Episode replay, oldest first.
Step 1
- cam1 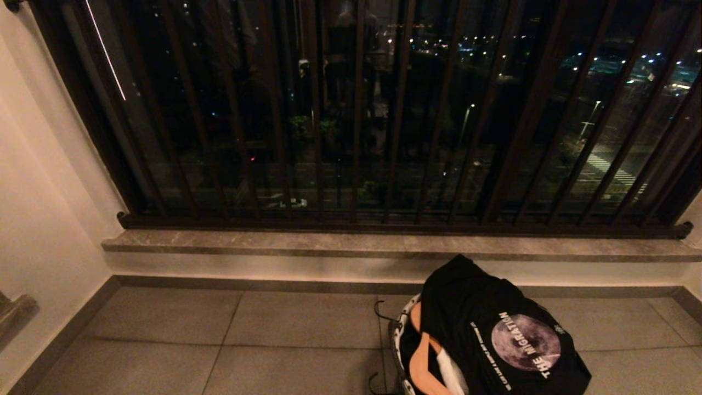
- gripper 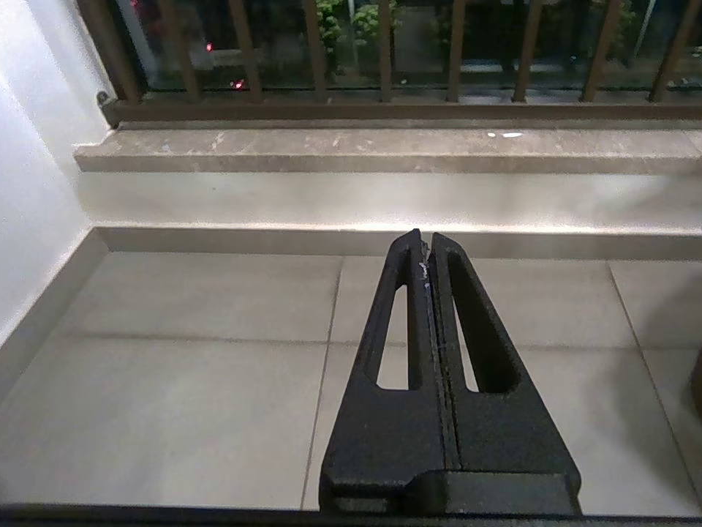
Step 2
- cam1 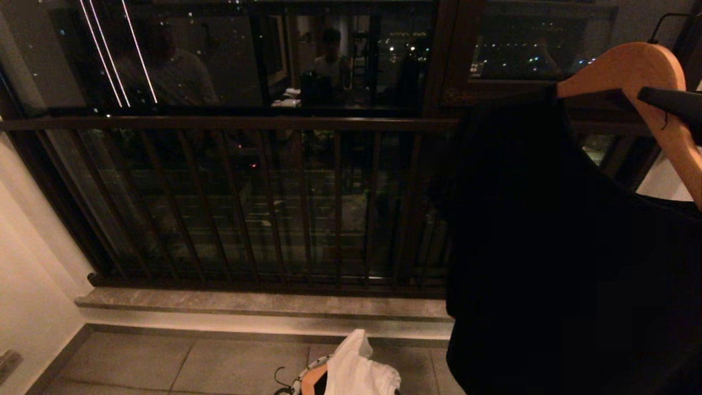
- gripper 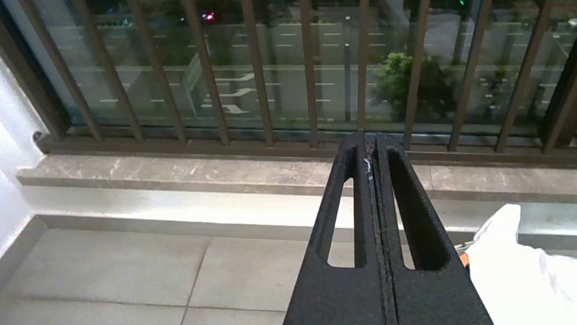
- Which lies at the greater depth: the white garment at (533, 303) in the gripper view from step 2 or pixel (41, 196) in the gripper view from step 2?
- Pixel (41, 196) in the gripper view from step 2
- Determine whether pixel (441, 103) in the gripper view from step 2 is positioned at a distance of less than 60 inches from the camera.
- Yes
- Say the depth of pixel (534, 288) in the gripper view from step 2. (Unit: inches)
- 29.5 inches
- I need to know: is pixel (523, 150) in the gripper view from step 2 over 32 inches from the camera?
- Yes
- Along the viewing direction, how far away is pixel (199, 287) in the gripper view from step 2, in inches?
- 48.7 inches
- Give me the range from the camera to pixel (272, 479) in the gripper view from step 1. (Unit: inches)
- 30.0 inches
